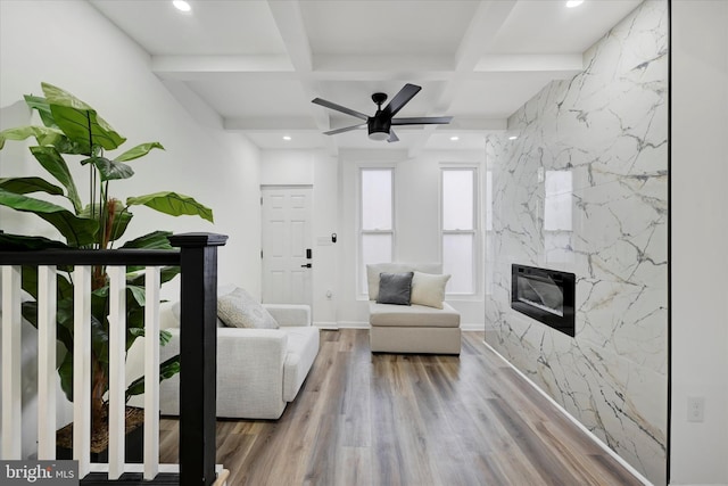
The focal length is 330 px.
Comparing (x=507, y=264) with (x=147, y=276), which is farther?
(x=507, y=264)

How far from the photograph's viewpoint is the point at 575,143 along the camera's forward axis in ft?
8.21

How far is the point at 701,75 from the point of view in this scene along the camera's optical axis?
5.55 ft

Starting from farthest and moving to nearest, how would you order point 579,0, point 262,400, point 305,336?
point 305,336
point 262,400
point 579,0

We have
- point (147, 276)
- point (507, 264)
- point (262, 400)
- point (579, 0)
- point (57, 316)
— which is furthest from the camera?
point (507, 264)

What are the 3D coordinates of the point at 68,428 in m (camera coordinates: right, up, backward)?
(-1.30, -0.82, -1.47)

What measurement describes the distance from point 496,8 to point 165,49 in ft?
7.26

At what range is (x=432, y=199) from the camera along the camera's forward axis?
5070 millimetres

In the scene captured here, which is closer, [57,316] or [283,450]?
[57,316]

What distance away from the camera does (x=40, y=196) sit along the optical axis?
169 centimetres

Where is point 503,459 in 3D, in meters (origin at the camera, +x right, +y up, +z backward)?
(0.81, -1.26, -1.95)

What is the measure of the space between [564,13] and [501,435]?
8.75 ft

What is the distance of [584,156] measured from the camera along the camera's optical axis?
239 centimetres

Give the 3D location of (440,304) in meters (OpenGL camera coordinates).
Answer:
(0.93, -0.75, -4.07)

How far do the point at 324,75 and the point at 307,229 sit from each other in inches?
108

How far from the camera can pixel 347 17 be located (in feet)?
6.76

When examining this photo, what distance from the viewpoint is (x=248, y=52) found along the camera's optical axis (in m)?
2.45

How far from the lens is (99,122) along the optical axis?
1.29 m

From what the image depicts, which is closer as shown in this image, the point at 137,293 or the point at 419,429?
the point at 137,293

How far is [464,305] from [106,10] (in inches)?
193

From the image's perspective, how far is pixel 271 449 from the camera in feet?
6.68

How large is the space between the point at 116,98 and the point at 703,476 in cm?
392

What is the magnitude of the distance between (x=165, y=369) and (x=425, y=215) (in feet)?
13.5
